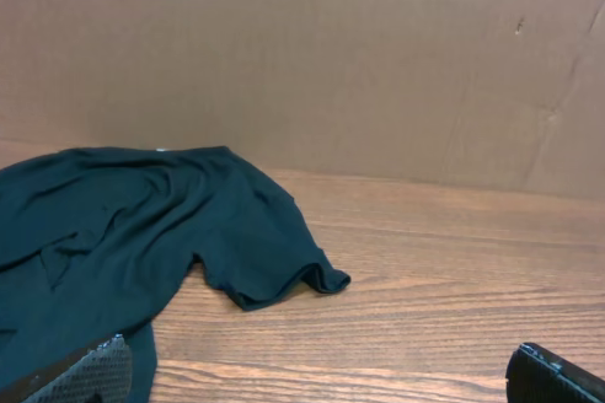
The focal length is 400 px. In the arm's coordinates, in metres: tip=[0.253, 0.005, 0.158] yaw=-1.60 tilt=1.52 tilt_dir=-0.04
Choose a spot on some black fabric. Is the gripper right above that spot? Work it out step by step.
Black fabric: at (68, 241)
Spot straight below the gripper: below the image
Error right in the image ≈ -0.216 m
Error up in the image ≈ 0.241 m
Image right, in the arm's axes = (cos(yaw), sin(yaw)) = (cos(-1.60), sin(-1.60)) = (-0.029, -1.000)
Image up, in the arm's axes = (-sin(yaw), cos(yaw)) = (1.000, -0.029)
Move = error right × image right + error up × image up = -0.216 × (-0.029, -1.000) + 0.241 × (1.000, -0.029) = (0.247, 0.209) m
New position = tip + move = (0.253, 0.005) + (0.247, 0.209) = (0.500, 0.214) m
Distance to move = √(0.247² + 0.209²) = 0.324 m
Lined up (within 0.02 m)? 0.324 ≥ 0.02, so no
